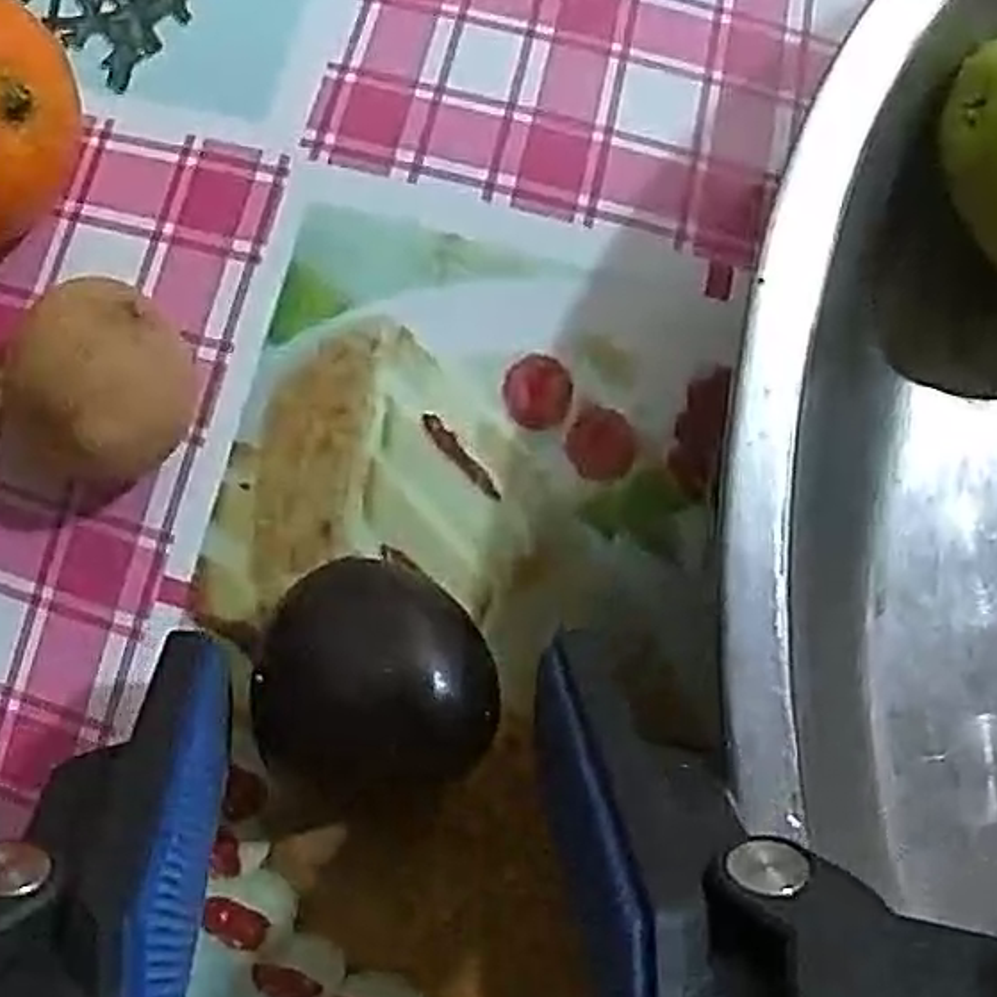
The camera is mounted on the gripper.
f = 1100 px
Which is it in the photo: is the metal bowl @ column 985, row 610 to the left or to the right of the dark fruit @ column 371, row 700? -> right
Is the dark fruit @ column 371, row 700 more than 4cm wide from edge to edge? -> nope
